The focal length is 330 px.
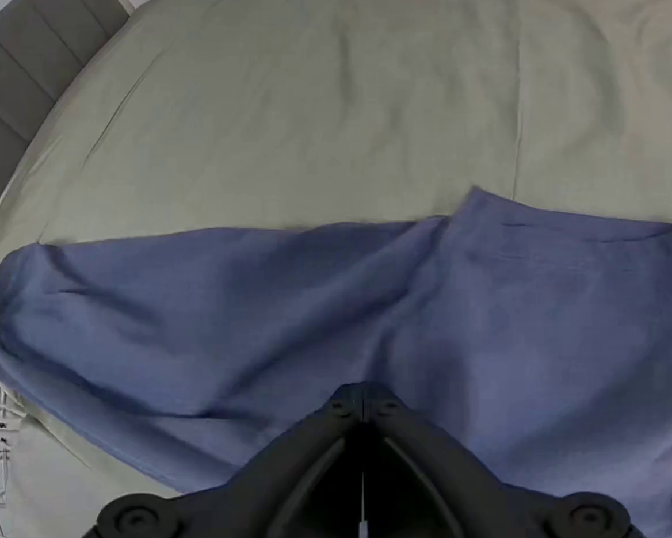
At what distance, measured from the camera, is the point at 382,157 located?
19.9 centimetres

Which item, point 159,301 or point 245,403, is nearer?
point 245,403

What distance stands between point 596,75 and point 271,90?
0.281 metres

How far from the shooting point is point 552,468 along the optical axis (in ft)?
0.363

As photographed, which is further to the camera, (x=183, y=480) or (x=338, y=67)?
(x=338, y=67)

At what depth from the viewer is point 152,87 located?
0.352 m

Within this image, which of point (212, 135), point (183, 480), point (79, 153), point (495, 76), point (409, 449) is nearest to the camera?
point (409, 449)

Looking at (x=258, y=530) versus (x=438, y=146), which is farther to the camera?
(x=438, y=146)

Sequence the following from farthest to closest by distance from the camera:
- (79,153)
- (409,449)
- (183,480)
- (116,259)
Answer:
(79,153), (116,259), (183,480), (409,449)

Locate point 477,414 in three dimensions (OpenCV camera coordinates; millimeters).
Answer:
(64, 68, 131)

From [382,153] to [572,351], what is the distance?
161 millimetres

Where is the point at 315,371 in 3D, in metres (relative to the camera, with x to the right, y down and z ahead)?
(-0.011, 0.051, 0.159)

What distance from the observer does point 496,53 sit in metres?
0.208

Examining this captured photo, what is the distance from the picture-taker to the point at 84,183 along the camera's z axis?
0.316m

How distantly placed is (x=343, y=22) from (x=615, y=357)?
36.9 centimetres

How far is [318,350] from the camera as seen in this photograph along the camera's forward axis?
0.537 feet

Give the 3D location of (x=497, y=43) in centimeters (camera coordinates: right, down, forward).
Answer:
(13.6, -19.3, 21.2)

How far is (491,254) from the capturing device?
0.509ft

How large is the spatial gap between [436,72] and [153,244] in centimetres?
25.6

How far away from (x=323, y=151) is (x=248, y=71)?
16.3cm

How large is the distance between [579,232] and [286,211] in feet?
0.579

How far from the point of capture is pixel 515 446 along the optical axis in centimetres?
12.2

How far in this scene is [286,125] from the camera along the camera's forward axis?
9.29 inches
